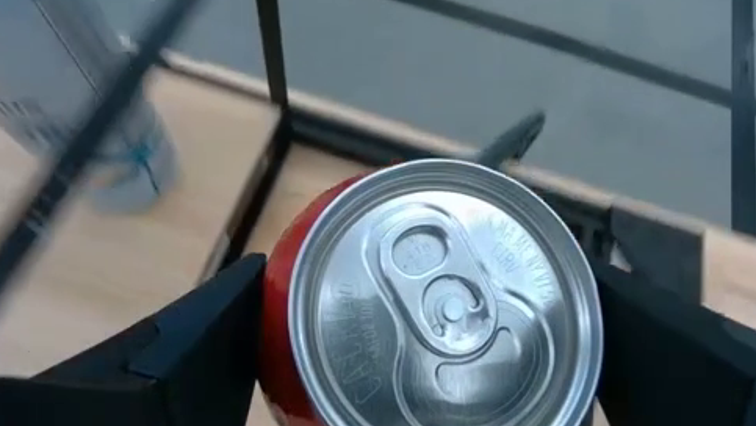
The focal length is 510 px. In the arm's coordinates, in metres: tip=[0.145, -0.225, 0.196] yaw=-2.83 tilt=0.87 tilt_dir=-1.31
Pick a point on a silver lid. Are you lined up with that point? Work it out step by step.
Silver lid: pixel (448, 324)
Going straight down, the gripper lands at: (427, 271)
Gap right in the image ~ 0.000 m
Gap up in the image ~ -0.016 m
Image right, in the arm's axes = (cos(yaw), sin(yaw)) = (cos(-2.83), sin(-2.83)) = (-0.952, -0.307)
Image up, in the arm's axes = (-sin(yaw), cos(yaw)) = (0.307, -0.952)
Move = gap right * image right + gap up * image up = 0.000 * (-0.952, -0.307) + (-0.016) * (0.307, -0.952) = (-0.005, 0.015) m
New position = tip + move = (0.145, -0.225) + (-0.005, 0.015) = (0.140, -0.210) m
Distance to move = sqrt((-0.005)**2 + 0.015**2) = 0.016 m
Lined up (within 0.02 m)? 0.016 < 0.02, so yes
